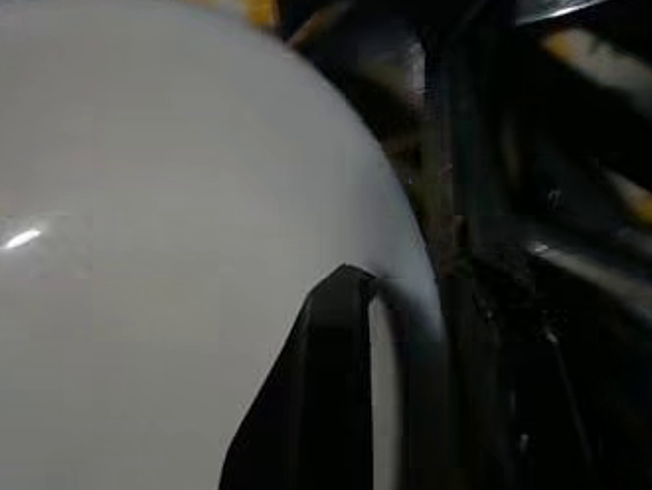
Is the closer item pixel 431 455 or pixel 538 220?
pixel 431 455

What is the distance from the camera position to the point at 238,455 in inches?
3.04

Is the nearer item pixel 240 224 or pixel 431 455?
pixel 431 455

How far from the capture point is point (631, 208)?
0.121 metres

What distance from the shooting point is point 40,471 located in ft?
0.482

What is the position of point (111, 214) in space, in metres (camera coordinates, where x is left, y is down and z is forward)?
(0.040, -0.006, 0.154)

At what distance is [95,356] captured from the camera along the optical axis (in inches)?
5.87

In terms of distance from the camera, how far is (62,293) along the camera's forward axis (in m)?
0.156

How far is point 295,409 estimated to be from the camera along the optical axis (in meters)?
0.079

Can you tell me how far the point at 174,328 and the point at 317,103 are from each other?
51mm

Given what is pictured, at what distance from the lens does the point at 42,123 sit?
0.494 ft

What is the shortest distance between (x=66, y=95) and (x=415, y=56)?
6.4 centimetres

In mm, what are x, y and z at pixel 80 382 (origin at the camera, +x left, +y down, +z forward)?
(44, 24, 149)

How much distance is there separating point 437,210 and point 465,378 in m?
0.030

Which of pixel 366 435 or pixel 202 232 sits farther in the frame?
pixel 202 232

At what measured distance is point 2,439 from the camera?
0.152 meters

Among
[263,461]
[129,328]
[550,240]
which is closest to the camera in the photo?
[263,461]

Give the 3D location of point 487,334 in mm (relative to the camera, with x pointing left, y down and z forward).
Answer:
(-18, 10, 87)

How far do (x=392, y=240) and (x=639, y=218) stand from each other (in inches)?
1.64

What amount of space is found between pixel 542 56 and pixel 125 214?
0.267ft

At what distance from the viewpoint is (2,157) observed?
0.510 feet

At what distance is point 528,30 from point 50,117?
8.9 centimetres

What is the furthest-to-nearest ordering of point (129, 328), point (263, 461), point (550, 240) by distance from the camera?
point (129, 328), point (550, 240), point (263, 461)
